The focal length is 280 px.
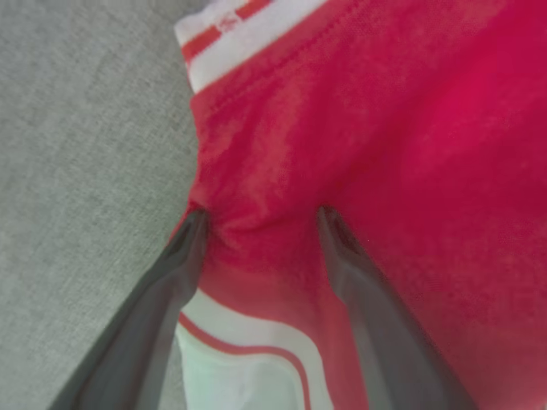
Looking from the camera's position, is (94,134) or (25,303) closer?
(94,134)

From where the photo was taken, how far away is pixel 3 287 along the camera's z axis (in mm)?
107

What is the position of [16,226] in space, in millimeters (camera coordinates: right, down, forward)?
(-91, 8, 96)

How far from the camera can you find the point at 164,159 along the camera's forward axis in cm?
8.5

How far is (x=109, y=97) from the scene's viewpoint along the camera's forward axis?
78 millimetres

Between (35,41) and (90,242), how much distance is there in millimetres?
64

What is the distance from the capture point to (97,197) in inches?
3.55

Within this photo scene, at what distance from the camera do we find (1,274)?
10.5cm

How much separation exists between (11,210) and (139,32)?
0.252 ft

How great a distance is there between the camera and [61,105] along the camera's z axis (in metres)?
0.080

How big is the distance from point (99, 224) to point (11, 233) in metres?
0.036

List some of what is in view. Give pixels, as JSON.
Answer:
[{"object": "red cloth", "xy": [426, 143]}]

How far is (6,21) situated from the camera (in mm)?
72

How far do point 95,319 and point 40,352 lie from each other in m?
0.040

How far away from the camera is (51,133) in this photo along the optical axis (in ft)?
0.272

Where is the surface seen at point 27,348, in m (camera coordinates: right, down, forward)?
(-0.110, 0.064, 0.120)

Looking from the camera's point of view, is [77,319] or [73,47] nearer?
[73,47]
